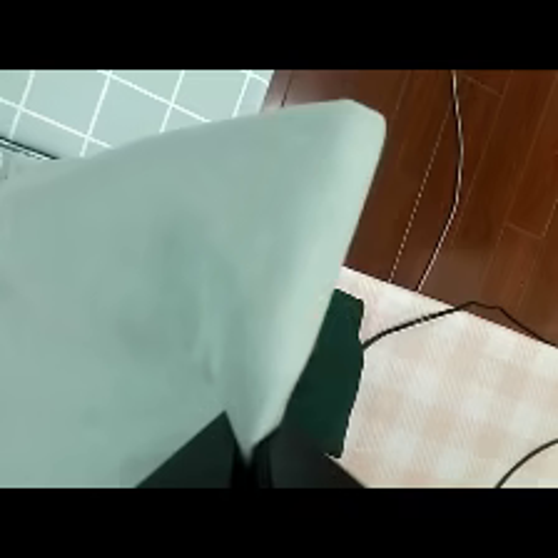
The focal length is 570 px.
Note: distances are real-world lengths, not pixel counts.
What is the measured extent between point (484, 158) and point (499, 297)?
282 mm

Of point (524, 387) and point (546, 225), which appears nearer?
point (524, 387)

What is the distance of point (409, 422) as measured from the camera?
56.4cm

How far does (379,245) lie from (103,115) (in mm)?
709

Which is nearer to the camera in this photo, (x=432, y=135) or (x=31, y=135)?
(x=31, y=135)

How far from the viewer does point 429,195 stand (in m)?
1.112

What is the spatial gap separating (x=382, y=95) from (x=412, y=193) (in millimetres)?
190

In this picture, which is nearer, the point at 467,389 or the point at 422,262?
the point at 467,389

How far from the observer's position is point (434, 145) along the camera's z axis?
110.6 cm

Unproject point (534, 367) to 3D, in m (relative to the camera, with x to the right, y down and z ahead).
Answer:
(0.311, 0.060, 0.610)

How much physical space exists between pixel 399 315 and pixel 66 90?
0.364 m

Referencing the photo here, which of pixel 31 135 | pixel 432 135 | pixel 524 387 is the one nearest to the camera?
pixel 31 135

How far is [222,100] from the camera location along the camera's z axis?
0.530 meters

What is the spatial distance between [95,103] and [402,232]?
2.442ft

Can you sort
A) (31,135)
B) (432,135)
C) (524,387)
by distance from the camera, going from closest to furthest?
1. (31,135)
2. (524,387)
3. (432,135)

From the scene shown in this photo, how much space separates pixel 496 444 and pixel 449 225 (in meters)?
0.620

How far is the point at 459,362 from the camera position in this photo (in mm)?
575

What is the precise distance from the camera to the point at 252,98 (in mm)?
540

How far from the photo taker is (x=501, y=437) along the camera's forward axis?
0.604 metres

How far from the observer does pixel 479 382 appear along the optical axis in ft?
1.921

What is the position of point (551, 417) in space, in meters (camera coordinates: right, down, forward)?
(0.338, 0.116, 0.627)

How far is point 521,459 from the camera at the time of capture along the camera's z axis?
2.028ft

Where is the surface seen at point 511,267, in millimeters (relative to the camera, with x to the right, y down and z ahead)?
(554, -89, 1177)
